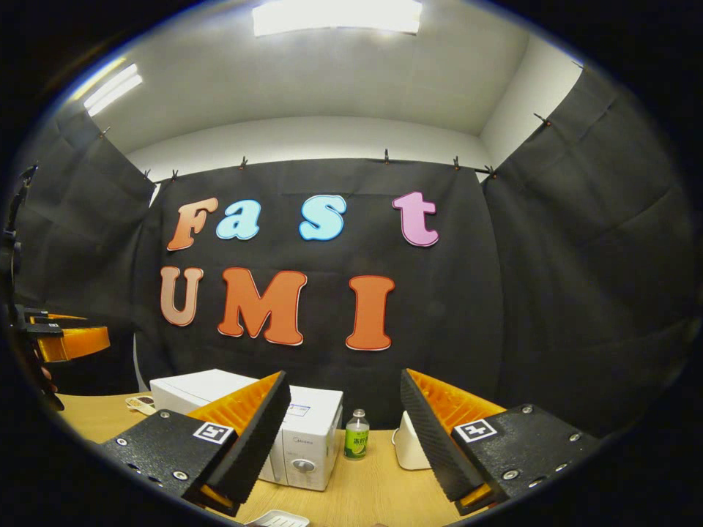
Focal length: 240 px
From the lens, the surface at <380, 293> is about 31 inches away.
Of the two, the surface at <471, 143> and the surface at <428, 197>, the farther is the surface at <471, 143>.
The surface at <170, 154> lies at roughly 63 inches from the camera.
